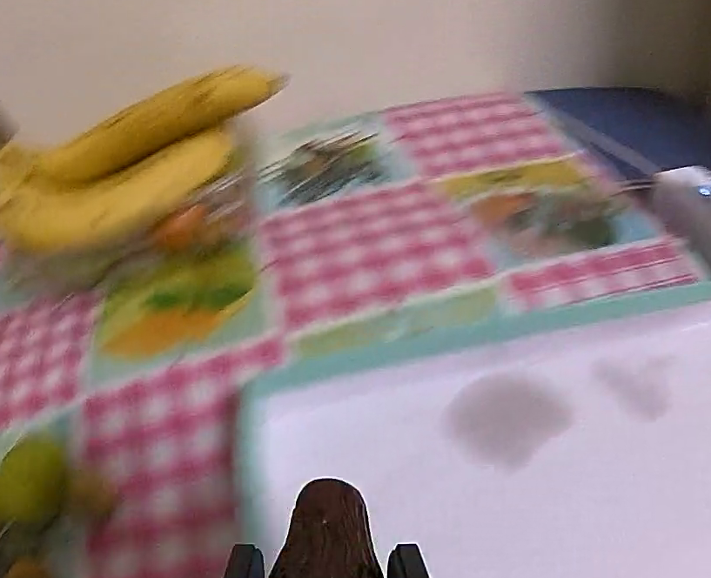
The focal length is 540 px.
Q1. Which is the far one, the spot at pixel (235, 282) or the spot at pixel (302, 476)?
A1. The spot at pixel (235, 282)

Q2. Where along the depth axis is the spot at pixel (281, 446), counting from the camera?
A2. 22.9cm

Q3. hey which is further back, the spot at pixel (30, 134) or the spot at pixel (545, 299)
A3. The spot at pixel (30, 134)

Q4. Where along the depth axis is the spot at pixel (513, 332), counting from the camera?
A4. 23.5cm

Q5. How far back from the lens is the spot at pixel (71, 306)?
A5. 33.4cm

